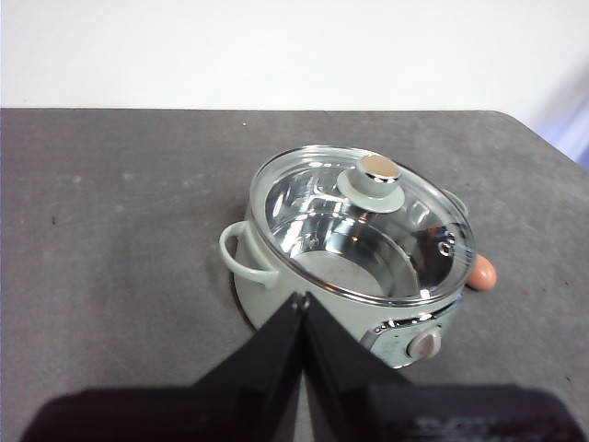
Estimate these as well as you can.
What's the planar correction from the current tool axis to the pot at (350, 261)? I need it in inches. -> 2.5 inches to the right / 6.4 inches down
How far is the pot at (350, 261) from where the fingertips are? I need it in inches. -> 15.9 inches
